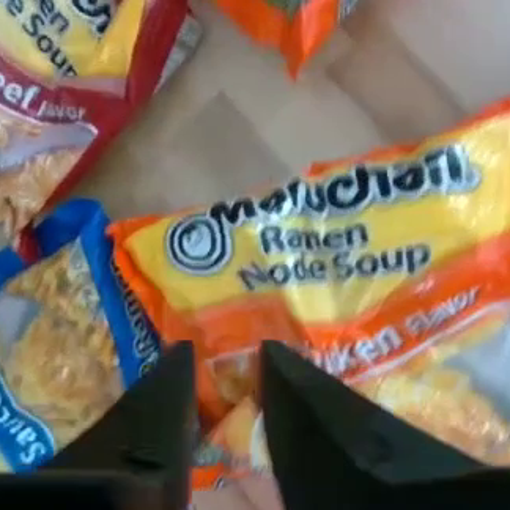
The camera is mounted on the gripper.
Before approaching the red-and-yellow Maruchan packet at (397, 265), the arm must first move 4.9 cm right and 0.8 cm up.
